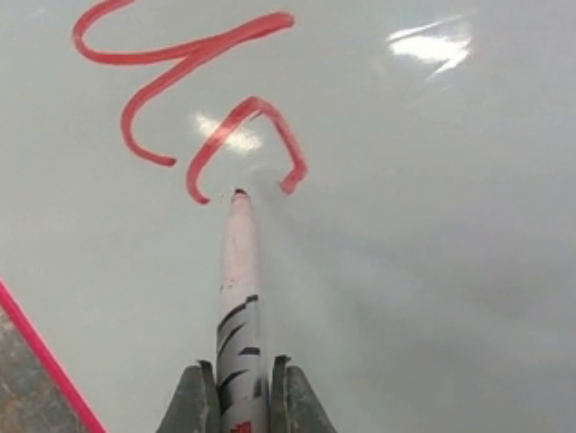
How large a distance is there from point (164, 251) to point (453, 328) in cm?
7.8

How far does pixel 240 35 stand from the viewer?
0.18 m

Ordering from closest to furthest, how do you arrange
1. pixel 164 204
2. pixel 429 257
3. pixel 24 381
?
pixel 429 257 < pixel 164 204 < pixel 24 381

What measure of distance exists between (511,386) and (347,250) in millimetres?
50

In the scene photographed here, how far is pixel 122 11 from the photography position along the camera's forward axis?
18.6cm

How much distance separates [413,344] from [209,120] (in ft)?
0.24

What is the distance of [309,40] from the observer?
17.1cm

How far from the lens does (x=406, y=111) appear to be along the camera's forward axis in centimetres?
16.9

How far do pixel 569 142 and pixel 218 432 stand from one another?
0.10 m

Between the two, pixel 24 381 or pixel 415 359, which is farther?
pixel 24 381

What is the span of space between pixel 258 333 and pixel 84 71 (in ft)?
0.29

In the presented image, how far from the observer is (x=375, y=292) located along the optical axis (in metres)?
0.19

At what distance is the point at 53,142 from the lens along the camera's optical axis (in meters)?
0.21

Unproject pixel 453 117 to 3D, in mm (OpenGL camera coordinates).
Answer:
(34, 20, -165)

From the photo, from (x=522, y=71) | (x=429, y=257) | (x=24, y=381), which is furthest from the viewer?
(x=24, y=381)

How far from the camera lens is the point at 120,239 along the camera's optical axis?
21.4cm

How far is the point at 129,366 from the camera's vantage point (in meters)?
0.23

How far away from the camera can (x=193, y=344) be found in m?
0.22

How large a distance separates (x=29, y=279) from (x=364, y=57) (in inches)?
4.96

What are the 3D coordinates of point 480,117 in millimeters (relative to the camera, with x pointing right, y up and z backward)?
(39, 20, -163)

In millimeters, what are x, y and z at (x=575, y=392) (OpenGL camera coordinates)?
(66, -40, -179)

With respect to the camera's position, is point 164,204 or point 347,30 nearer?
point 347,30
